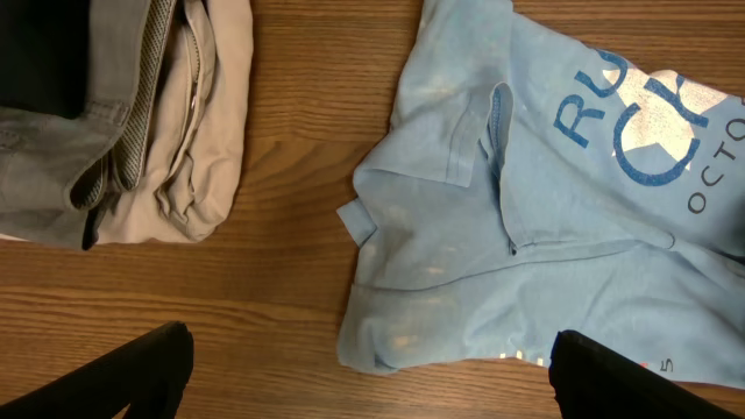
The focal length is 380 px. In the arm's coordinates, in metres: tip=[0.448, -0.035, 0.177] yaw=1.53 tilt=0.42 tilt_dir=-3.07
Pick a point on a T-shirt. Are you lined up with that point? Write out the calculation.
T-shirt: pixel (541, 221)
Going straight down, the gripper lands at: (385, 246)
Offset right in the image ≈ 0.104 m
Offset up in the image ≈ 0.021 m
Image right, in the arm's axes = (cos(yaw), sin(yaw)) = (cos(1.53), sin(1.53)) = (0.041, 0.999)
Image up, in the arm's axes = (-sin(yaw), cos(yaw)) = (-0.999, 0.041)
Move = offset right × image right + offset up × image up = 0.104 × (0.041, 0.999) + 0.021 × (-0.999, 0.041) = (-0.017, 0.105) m
Target = tip + move = (0.448, -0.035) + (-0.017, 0.105) = (0.431, 0.070) m
Length of the move = √((-0.017)² + 0.105²) = 0.106 m
Lined up (within 0.02 m)? 0.106 ≥ 0.02, so no
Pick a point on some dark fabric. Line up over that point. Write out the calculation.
Dark fabric: pixel (42, 23)
Going straight down, the gripper lands at: (385, 246)
Offset right in the image ≈ -0.152 m
Offset up in the image ≈ 0.113 m
Image right, in the arm's axes = (cos(yaw), sin(yaw)) = (cos(1.53), sin(1.53)) = (0.041, 0.999)
Image up, in the arm's axes = (-sin(yaw), cos(yaw)) = (-0.999, 0.041)
Move = offset right × image right + offset up × image up = -0.152 × (0.041, 0.999) + 0.113 × (-0.999, 0.041) = (-0.119, -0.147) m
Target = tip + move = (0.448, -0.035) + (-0.119, -0.147) = (0.329, -0.182) m
Length of the move = √((-0.119)² + (-0.147)²) = 0.189 m
Lined up before the move (within 0.02 m)? 0.189 ≥ 0.02, so no
